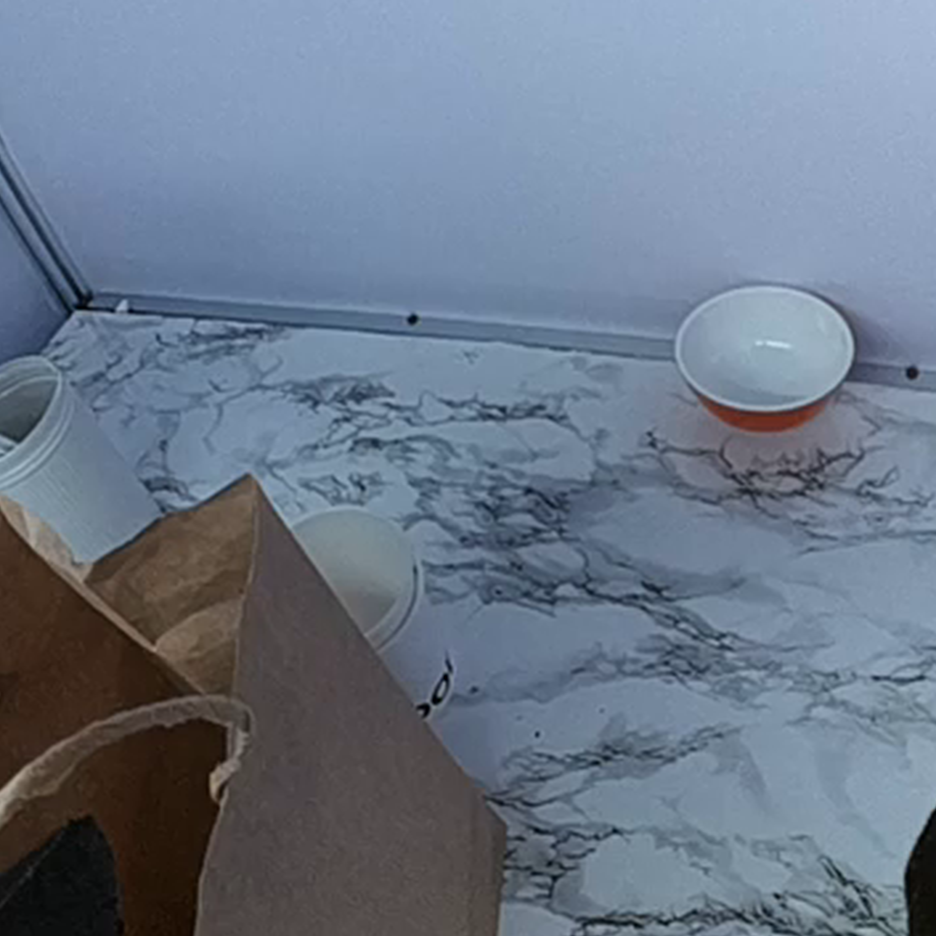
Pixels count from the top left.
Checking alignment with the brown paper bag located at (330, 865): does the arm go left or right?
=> It's left for the brown paper bag located at (330, 865).
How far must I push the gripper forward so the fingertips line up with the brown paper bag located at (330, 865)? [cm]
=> 9.2 cm along the approach axis.
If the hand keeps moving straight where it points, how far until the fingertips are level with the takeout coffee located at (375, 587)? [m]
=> Looks like 0.301 m.
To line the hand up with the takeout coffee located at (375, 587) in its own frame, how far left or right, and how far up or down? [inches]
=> To center the takeout coffee located at (375, 587) on the tool axis, the gripper moves 2.5 in left and 7.1 in down.
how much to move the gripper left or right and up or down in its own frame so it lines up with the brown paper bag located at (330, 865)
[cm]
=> In the gripper's frame, pointing the fingers straight at the brown paper bag located at (330, 865) calls for a shift of 4.9 cm left and 12.5 cm down.
